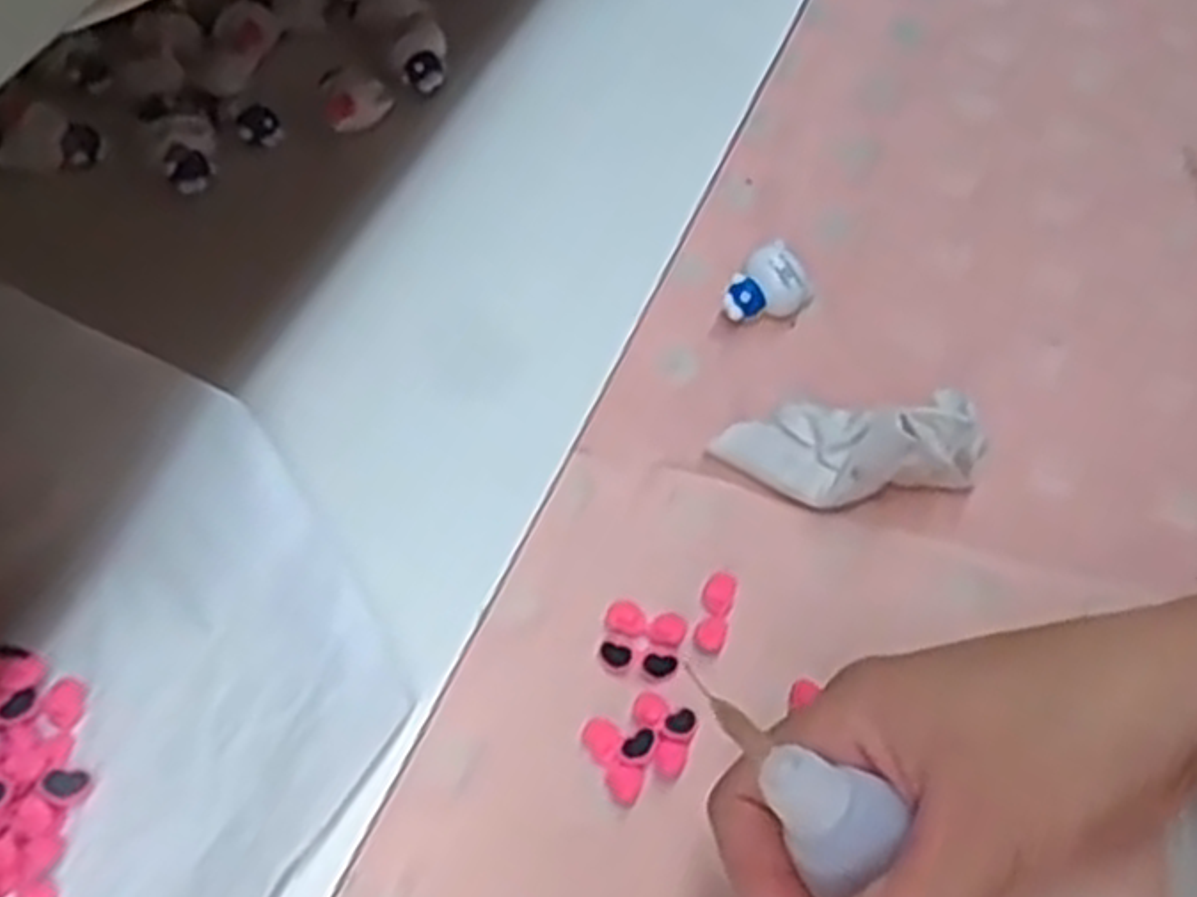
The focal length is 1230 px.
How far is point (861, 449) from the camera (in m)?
0.383
